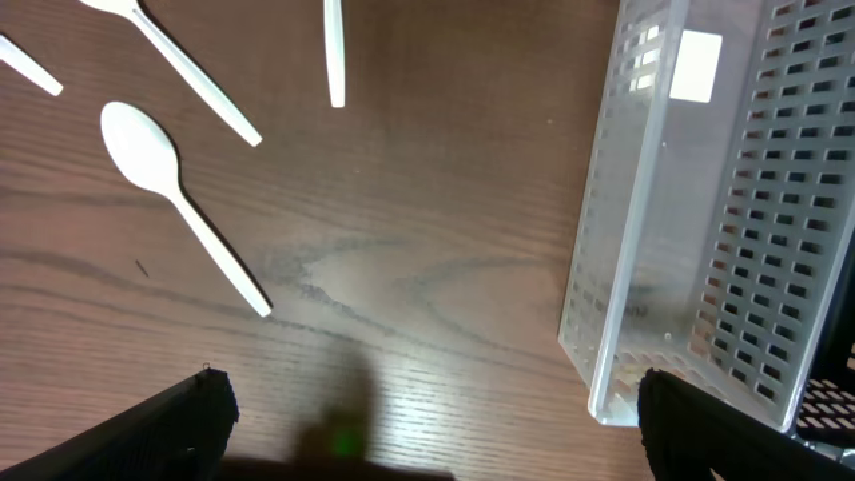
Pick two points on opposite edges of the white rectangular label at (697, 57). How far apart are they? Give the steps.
Real span ≈ 4.7 cm
Edges: (689, 101), (703, 32)
Span in the image = √((703 − 689)² + (101 − 32)²) = 70 px
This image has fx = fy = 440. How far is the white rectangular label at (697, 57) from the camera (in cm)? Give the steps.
Depth = focal length × real span / span in the image = 440 × 4.7 / 70 = 29.5 cm
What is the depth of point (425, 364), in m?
0.330
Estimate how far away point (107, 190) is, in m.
0.283
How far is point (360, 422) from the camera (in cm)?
33.4
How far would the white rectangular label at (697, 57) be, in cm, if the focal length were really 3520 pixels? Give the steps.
Depth = focal length × real span / span in the image = 3520 × 4.7 / 70 = 236.3 cm
